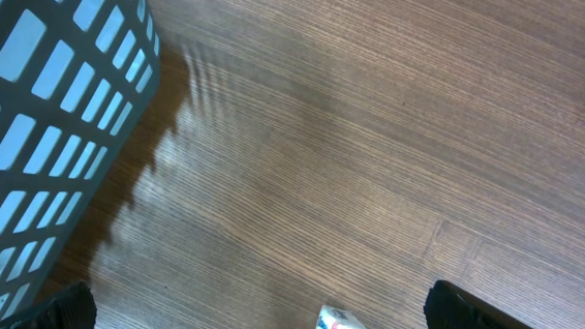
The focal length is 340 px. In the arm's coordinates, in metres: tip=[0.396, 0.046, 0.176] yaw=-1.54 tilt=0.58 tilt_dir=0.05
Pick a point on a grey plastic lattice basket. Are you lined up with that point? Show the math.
Grey plastic lattice basket: pixel (47, 68)
Spot straight below the gripper: (263, 250)
Error right in the picture ≈ -0.093 m
Error up in the picture ≈ 0.086 m
Picture right, in the arm's axes = (cos(yaw), sin(yaw)) = (cos(-1.54), sin(-1.54)) = (0.031, -1.000)
Picture up, in the arm's axes = (-sin(yaw), cos(yaw)) = (1.000, 0.031)
Move = error right × picture right + error up × picture up = -0.093 × (0.031, -1.000) + 0.086 × (1.000, 0.031) = (0.083, 0.096) m
New position = tip + move = (0.396, 0.046) + (0.083, 0.096) = (0.479, 0.142) m
Distance to move = √(0.083² + 0.096²) = 0.127 m
Lined up (within 0.02 m)? 0.127 ≥ 0.02, so no
